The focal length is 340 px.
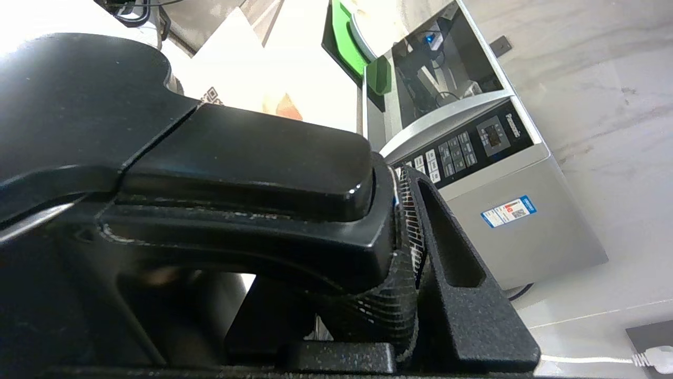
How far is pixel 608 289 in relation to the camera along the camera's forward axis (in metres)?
0.57

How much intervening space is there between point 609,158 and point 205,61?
762 millimetres

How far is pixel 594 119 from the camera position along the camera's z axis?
74.0 cm

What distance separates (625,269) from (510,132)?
0.37m

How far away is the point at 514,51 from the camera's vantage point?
102.6 centimetres

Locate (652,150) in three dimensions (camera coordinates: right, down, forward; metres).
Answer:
(0.588, -0.079, 0.631)

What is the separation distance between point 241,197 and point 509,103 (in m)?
0.47

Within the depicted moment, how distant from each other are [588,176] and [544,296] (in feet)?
0.86

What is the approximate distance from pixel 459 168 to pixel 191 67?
33.1 cm

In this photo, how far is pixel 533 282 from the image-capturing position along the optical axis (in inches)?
25.48

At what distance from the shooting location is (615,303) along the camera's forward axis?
552 mm

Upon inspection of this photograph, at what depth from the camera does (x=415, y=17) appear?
138.8 centimetres

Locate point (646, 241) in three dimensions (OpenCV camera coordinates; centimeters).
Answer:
(51.8, 8.3, 56.6)

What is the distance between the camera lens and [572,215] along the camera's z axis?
0.46m

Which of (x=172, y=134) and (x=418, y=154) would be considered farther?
(x=418, y=154)

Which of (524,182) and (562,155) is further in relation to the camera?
(562,155)

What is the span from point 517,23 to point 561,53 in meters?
0.26

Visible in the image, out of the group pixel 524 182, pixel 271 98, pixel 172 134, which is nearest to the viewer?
pixel 172 134

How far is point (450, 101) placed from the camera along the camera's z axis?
1.723 ft

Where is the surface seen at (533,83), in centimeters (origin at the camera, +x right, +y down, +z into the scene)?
(52.7, -29.3, 91.0)

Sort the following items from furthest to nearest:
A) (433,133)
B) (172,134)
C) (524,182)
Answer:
(433,133) > (524,182) > (172,134)

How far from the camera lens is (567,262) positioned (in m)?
0.56
